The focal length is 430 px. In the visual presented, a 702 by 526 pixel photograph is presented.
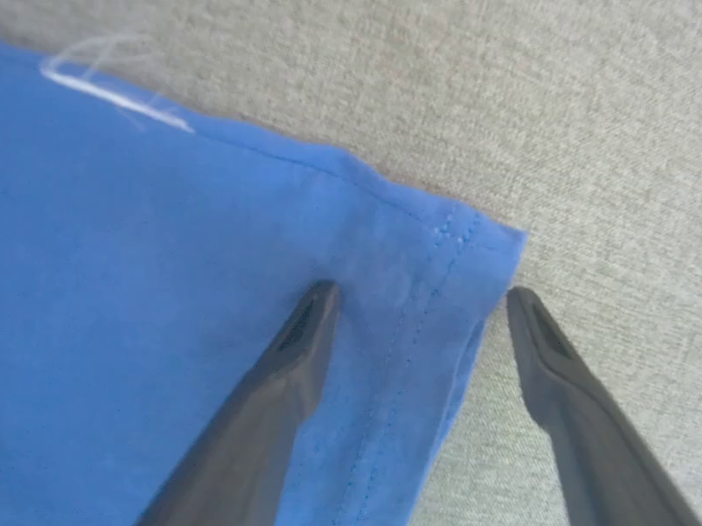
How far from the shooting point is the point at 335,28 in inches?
3.47

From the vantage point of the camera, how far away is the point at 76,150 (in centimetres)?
8.8

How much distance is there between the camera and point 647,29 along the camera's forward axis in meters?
0.093

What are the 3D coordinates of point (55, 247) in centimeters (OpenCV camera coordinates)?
(-5.8, -0.3, 9.2)

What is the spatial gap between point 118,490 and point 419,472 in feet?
0.232

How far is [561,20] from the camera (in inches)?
3.58

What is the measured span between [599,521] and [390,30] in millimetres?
96

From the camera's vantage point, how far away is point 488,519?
0.386 feet

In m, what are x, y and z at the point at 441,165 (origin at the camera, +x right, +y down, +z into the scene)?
(0.021, -0.022, 0.095)

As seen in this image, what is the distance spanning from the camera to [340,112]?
91 mm

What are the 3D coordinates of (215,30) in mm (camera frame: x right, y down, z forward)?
(-27, -46, 87)

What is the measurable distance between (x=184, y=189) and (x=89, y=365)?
43mm

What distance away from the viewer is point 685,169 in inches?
3.93

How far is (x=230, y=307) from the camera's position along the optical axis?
9.8 cm

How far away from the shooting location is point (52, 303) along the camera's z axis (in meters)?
0.094

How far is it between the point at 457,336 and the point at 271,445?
0.162ft

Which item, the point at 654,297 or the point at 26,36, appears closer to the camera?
the point at 26,36

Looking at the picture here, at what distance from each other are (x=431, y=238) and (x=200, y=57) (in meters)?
0.060

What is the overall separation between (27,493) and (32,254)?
0.180ft
